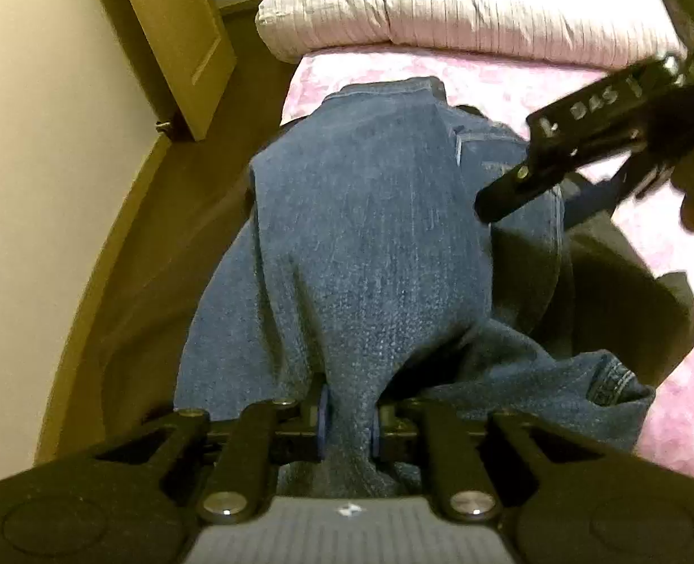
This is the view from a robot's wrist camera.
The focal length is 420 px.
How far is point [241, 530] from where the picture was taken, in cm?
5.5 centimeters

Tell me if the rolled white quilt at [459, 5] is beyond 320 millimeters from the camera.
yes

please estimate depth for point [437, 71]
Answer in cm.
65.0 centimeters

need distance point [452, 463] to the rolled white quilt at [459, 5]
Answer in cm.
76.5 centimeters

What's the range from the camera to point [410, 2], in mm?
626 millimeters

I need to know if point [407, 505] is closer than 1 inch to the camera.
no

